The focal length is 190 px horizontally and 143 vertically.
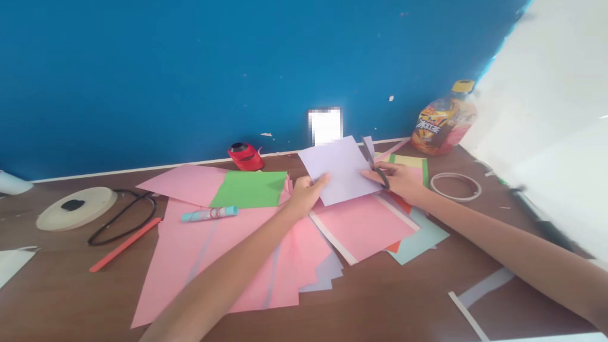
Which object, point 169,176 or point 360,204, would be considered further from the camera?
point 169,176

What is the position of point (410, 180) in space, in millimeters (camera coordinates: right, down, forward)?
(191, 23, 322)

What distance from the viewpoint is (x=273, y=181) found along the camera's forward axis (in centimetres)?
46.1

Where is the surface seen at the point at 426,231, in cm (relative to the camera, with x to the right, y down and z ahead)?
(21.5, 14.0, 30.9)

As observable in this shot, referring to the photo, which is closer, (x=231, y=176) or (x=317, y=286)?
(x=317, y=286)

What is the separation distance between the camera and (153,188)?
1.586ft

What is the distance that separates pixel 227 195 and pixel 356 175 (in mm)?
299

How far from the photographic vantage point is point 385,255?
0.955 ft

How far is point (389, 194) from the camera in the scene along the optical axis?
1.227 feet

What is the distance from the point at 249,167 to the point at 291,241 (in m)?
0.259

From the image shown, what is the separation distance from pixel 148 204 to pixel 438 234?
621 millimetres

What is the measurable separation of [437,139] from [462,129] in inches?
1.92

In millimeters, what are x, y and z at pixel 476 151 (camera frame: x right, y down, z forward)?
(407, -60, 413)

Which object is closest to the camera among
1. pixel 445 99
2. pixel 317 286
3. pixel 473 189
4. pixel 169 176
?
pixel 317 286

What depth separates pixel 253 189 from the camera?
0.450m

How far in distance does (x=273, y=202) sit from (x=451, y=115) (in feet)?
1.415

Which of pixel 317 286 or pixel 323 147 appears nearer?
pixel 317 286

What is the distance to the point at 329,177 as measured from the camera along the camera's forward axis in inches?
14.30

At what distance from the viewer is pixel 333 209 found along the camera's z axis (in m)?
0.367

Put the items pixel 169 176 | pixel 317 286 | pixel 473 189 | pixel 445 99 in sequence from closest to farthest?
1. pixel 317 286
2. pixel 473 189
3. pixel 445 99
4. pixel 169 176

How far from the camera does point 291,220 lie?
1.118ft

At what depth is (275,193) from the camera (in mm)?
435

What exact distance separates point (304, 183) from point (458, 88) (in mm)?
370
